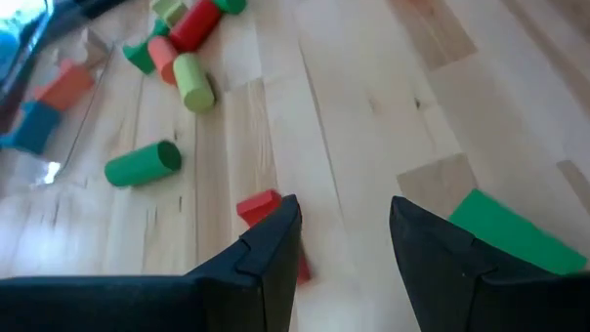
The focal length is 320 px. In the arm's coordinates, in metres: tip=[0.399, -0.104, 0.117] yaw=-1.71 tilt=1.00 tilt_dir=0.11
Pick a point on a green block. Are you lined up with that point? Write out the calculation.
Green block: at (481, 216)
Where the gripper would land if it went straight down: (395, 282)
Offset right in the image ~ 0.054 m
Offset up in the image ~ 0.027 m
Image right, in the arm's axes = (cos(yaw), sin(yaw)) = (cos(-1.71), sin(-1.71)) = (-0.139, -0.990)
Image up, in the arm's axes = (-sin(yaw), cos(yaw)) = (0.990, -0.139)
Move = offset right * image right + offset up * image up = 0.054 * (-0.139, -0.990) + 0.027 * (0.990, -0.139) = (0.019, -0.057) m
New position = tip + move = (0.399, -0.104) + (0.019, -0.057) = (0.418, -0.161) m
Distance to move = sqrt(0.019**2 + (-0.057)**2) = 0.060 m
Lined up (within 0.02 m)? 0.060 >= 0.02, so no
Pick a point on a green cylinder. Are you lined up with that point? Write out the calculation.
Green cylinder: at (150, 162)
Where the gripper would land if it went straight down: (395, 282)
Offset right in the image ~ -0.190 m
Offset up in the image ~ 0.107 m
Image right, in the arm's axes = (cos(yaw), sin(yaw)) = (cos(-1.71), sin(-1.71)) = (-0.139, -0.990)
Image up, in the arm's axes = (-sin(yaw), cos(yaw)) = (0.990, -0.139)
Move = offset right * image right + offset up * image up = -0.190 * (-0.139, -0.990) + 0.107 * (0.990, -0.139) = (0.132, 0.173) m
New position = tip + move = (0.399, -0.104) + (0.132, 0.173) = (0.531, 0.069) m
Distance to move = sqrt(0.132**2 + 0.173**2) = 0.218 m
Lined up (within 0.02 m)? 0.218 >= 0.02, so no
